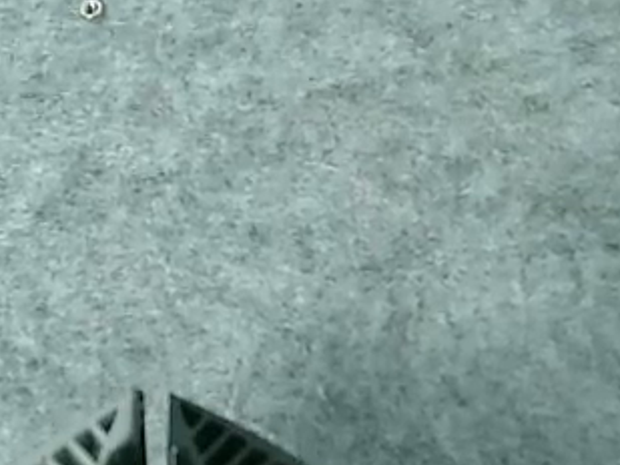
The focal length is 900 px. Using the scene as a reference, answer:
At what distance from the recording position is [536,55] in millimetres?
204

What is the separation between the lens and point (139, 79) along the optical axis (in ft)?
0.671

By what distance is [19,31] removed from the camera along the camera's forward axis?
210 mm

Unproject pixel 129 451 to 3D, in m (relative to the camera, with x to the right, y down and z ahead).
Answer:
(-0.023, 0.028, 0.115)

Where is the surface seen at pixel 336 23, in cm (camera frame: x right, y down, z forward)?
(0.6, -4.7, 20.8)

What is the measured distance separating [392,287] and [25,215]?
80 millimetres

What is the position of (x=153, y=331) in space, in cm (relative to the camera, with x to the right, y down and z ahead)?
(-3.2, 2.0, 18.3)

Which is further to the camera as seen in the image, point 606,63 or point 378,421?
point 606,63

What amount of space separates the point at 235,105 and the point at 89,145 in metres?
0.034

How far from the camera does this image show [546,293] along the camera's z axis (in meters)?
0.184

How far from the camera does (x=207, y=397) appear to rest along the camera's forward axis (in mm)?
178

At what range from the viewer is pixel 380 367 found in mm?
179

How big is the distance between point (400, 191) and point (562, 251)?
1.37 inches

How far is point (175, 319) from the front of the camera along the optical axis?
18.4 centimetres

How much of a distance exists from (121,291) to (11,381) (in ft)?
0.095

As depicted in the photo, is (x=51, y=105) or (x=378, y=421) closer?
(x=378, y=421)

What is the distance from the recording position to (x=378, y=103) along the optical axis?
0.658ft

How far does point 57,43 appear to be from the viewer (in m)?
0.209

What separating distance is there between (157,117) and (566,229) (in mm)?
90

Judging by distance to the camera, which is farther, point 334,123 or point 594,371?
point 334,123
